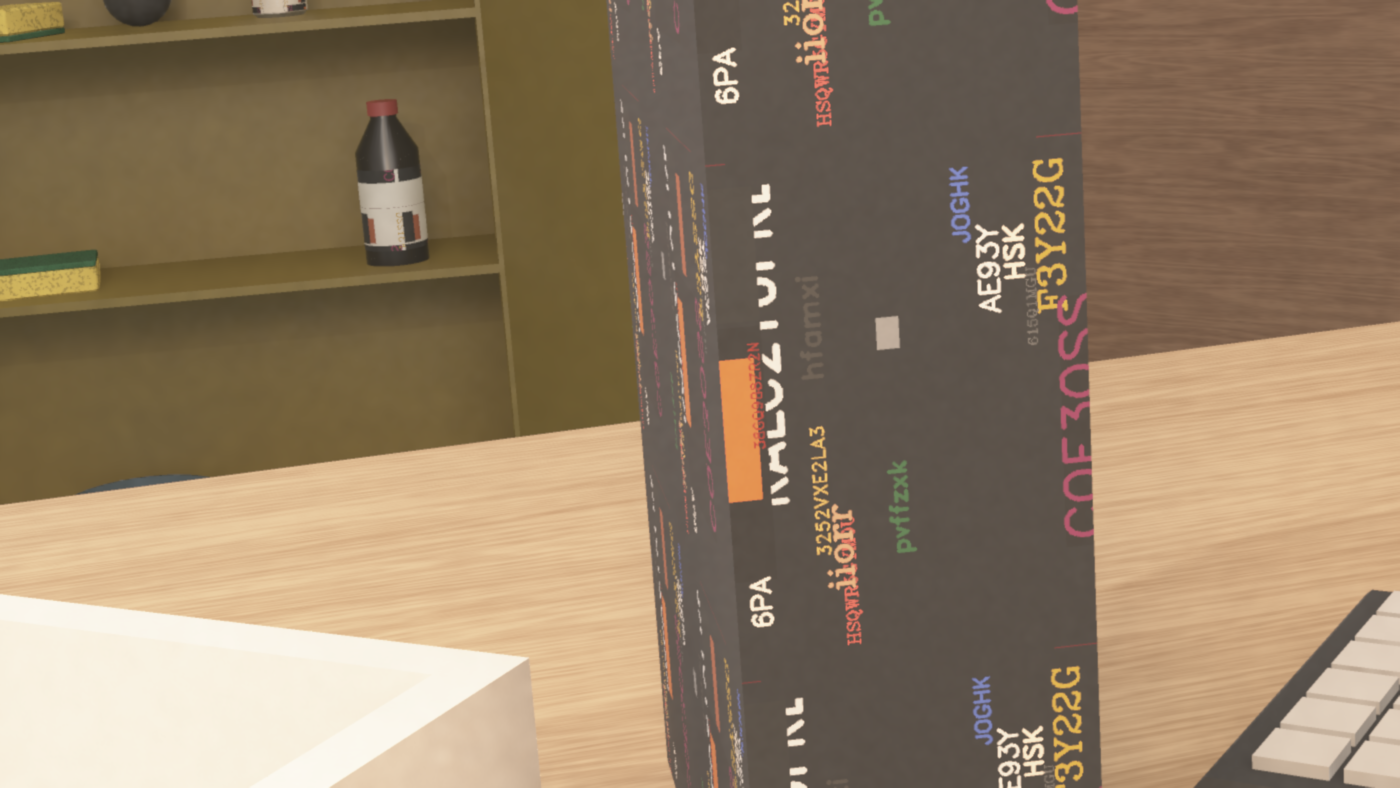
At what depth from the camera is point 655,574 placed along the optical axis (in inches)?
19.86

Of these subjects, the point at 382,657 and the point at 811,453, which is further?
the point at 382,657

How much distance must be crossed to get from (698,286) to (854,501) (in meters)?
0.043

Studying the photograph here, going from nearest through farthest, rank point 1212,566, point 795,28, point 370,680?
point 795,28
point 370,680
point 1212,566

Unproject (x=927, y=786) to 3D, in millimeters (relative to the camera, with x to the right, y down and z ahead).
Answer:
(37, 64, 361)

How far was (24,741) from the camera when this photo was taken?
42.9cm

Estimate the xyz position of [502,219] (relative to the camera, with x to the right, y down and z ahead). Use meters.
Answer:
(-0.188, -0.166, 2.126)

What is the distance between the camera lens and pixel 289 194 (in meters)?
2.291

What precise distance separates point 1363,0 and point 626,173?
234.2 centimetres

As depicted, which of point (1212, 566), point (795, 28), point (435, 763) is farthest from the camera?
point (1212, 566)

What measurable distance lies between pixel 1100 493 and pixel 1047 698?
1.177ft

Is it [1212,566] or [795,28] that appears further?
[1212,566]

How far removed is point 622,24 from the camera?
0.450 metres

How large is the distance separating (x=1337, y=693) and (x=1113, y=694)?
67 mm

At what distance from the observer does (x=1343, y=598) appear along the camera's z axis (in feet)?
1.971

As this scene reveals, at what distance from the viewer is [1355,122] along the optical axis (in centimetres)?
267.6

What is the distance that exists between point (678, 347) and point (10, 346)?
6.632 feet

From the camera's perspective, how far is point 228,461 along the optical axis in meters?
2.347

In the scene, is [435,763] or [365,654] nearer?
[435,763]

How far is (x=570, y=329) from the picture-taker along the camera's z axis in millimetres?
2041

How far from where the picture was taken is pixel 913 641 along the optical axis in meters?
0.355

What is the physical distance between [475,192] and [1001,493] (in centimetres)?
199.3

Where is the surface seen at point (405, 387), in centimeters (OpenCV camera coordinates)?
(-31.0, -0.7, 235.0)
